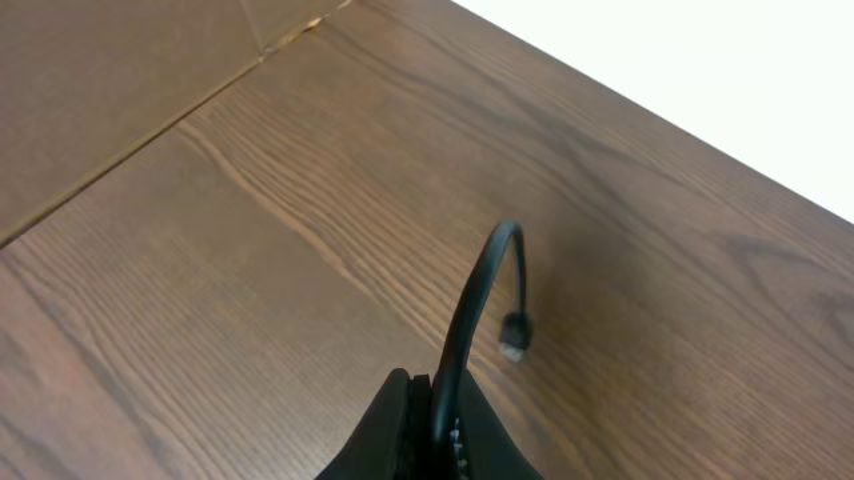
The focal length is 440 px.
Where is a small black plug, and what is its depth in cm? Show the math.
Location: (517, 328)
Edge pixels: (510, 359), (521, 313)
Span in the image = sqrt((521 - 510)^2 + (359 - 313)^2) = 47 px
Real span: about 4.1 cm
Depth = focal length * real span / span in the image = 440 * 4.1 / 47 = 38.4 cm
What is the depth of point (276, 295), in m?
0.380
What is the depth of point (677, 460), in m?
0.327
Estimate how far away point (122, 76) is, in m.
0.405
